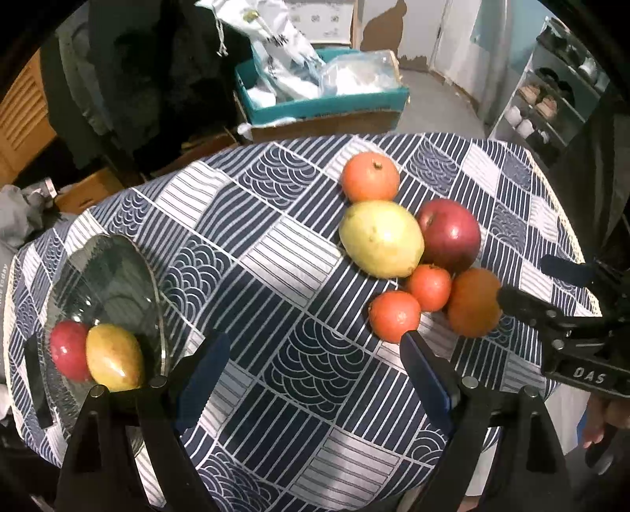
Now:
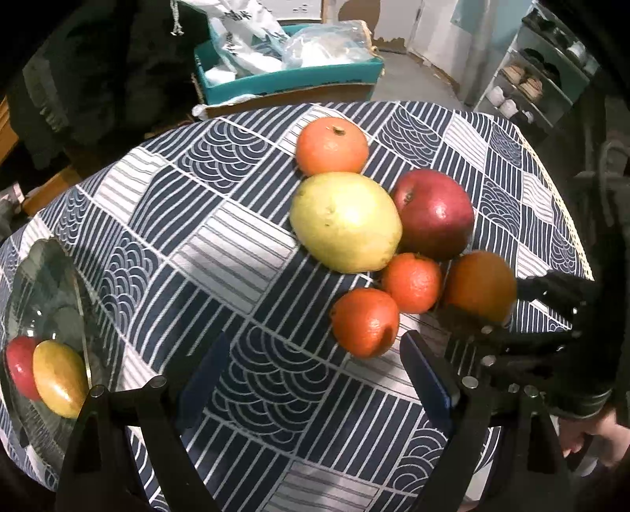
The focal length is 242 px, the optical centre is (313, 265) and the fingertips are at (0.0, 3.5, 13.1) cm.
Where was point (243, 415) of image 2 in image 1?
[295, 388]
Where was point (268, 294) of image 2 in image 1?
[319, 293]
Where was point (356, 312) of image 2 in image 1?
[388, 309]
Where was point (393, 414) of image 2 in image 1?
[413, 394]
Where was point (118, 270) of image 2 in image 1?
[185, 267]
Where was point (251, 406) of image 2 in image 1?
[302, 381]
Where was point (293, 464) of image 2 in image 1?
[332, 431]
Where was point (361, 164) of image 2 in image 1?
[394, 192]
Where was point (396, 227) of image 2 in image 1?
[420, 245]
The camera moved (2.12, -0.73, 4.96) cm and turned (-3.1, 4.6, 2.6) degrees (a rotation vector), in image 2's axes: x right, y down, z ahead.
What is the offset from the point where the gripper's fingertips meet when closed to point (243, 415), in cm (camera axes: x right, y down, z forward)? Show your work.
In image 1: (295, 388)
Lens distortion: too large to triangulate
Depth by eye ≈ 13.1 cm
Right of the camera ≈ -4.6 cm
Down from the camera ≈ 9.8 cm
Offset = (right, down, depth) - fingertips = (-4.6, 9.8, 13.1) - (0.0, 3.5, 13.1) = (-4.6, 6.3, 0.0) cm
Between the fingers? no
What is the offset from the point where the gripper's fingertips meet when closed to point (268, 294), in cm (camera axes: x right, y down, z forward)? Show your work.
In image 1: (319, 293)
Lens distortion: small
Corrected for the turn = (319, 293) rotated by (3.1, -4.6, -2.6) degrees = (301, 280)
Disparity in x = 301 - 268 = 33 px
Pixels from centre = 301 - 313 = -12 px
Depth = (focal length × move right - pixels from centre × move ahead) / disparity = (242 × 2.12 - (-12) × 4.96) / 33 = (513.04 - (-59.52)) / 33 = 572.56 / 33 = 17.4 cm
Right of the camera = (x - centre x) × depth / focal length = (268 - 313) × 17.4 / 242 = -3.2 cm
Down from the camera = (y - centre y) × depth / focal length = (294 - 265) × 17.4 / 242 = 2.1 cm
Offset = (right, down, depth) - fingertips = (-3.2, 2.1, 17.4) - (0.0, 3.5, 13.1) = (-3.2, -1.4, 4.3) cm
Between the fingers? no
